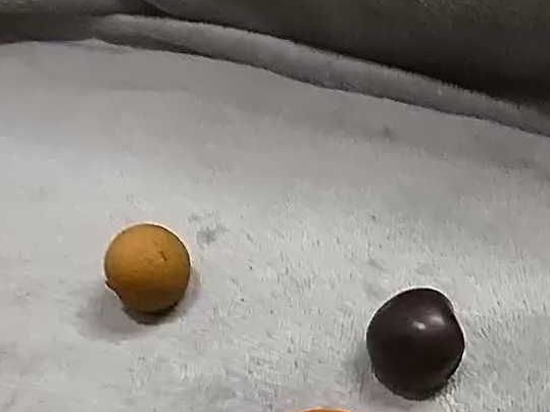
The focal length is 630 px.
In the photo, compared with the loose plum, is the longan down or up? up
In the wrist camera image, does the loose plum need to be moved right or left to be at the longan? left
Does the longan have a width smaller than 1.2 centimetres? no
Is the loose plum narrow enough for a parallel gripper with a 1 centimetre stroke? no
